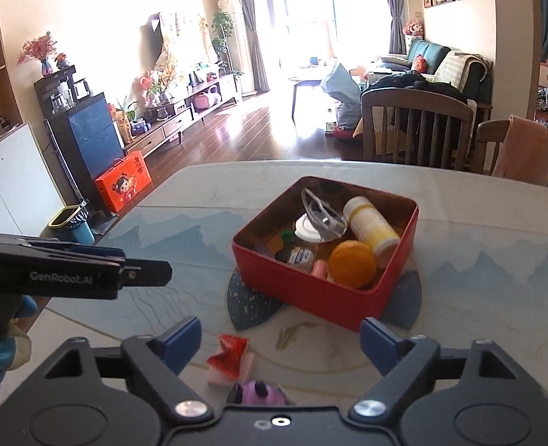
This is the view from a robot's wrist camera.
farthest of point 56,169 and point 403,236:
point 56,169
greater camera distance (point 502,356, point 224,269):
point 224,269
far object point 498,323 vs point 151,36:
point 151,36
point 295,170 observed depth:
605 millimeters
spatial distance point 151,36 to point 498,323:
3711 millimeters
